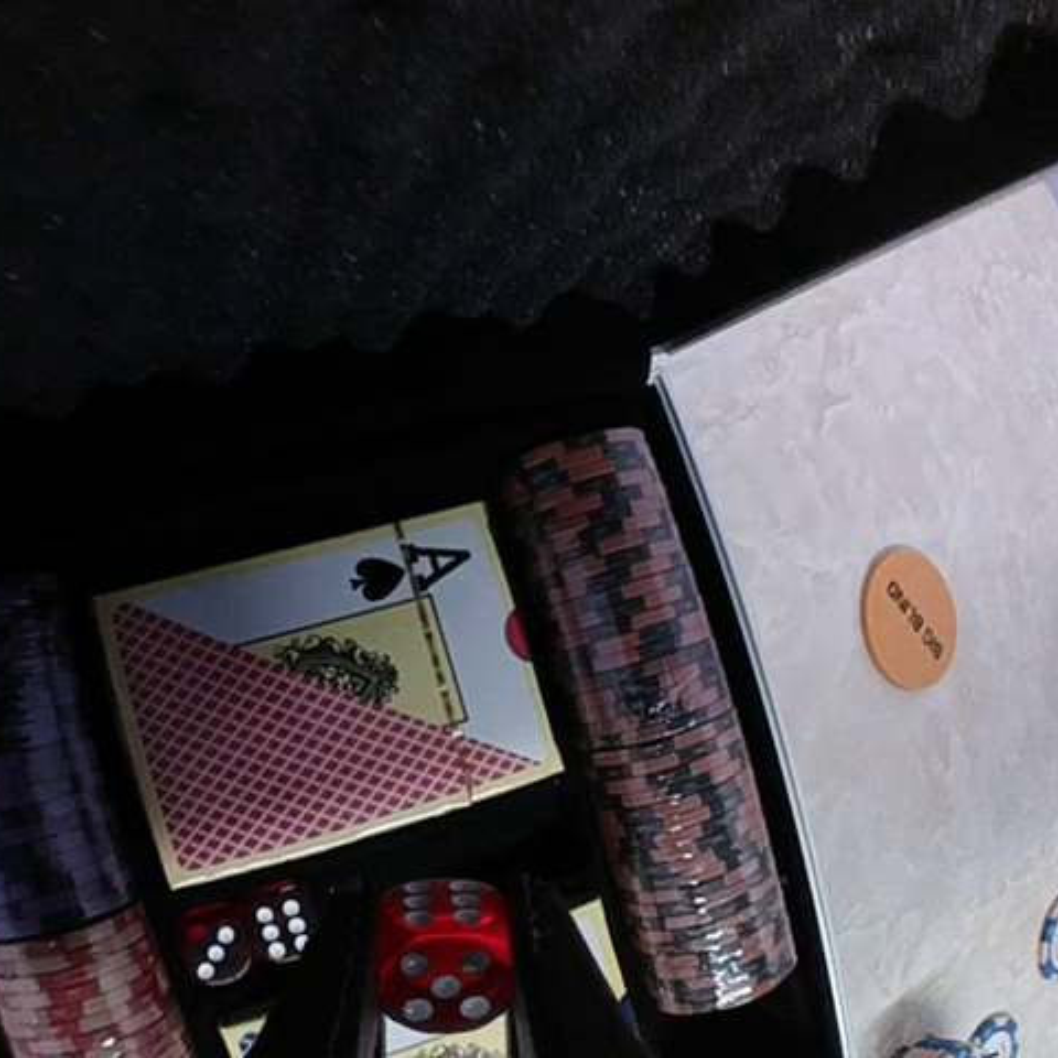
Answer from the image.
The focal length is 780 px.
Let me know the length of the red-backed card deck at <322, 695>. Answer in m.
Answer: About 0.089 m.
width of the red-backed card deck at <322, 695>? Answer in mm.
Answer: About 63 mm.
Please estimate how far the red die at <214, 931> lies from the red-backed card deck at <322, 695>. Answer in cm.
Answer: About 5.7 cm.
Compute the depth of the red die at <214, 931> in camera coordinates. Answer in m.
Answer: About 0.146 m.
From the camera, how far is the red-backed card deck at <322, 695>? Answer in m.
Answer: About 0.160 m.
